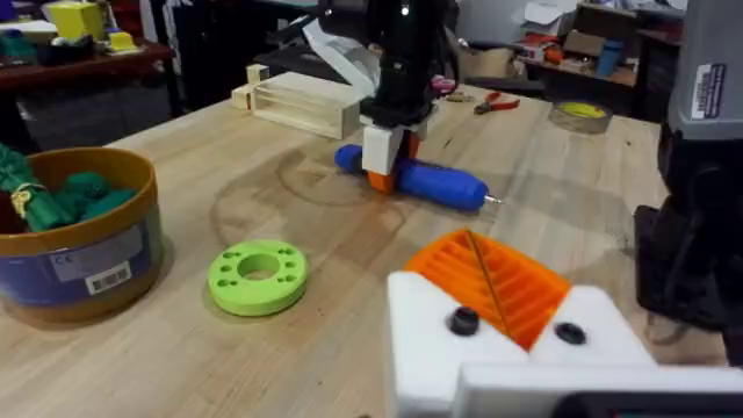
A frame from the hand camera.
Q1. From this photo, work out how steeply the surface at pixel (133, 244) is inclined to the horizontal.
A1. 86 degrees.

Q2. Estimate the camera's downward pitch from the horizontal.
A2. 33 degrees.

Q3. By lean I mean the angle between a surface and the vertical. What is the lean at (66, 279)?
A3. 3 degrees.

